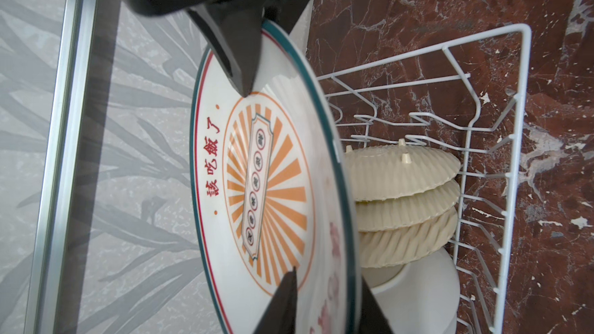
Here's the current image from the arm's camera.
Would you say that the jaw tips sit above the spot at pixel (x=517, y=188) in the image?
No.

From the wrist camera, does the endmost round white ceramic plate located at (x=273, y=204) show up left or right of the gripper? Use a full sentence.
To grasp the endmost round white ceramic plate located at (x=273, y=204), the jaws have to slide left.

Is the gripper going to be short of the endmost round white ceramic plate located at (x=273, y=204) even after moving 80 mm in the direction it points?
no

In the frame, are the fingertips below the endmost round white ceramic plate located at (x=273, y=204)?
Yes.

